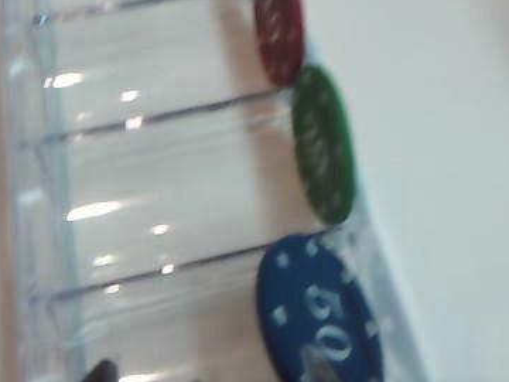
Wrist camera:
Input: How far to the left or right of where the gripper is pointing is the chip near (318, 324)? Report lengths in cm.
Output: Right by 1.7 centimeters.
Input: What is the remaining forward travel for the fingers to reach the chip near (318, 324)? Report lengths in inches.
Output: 0.8 inches.
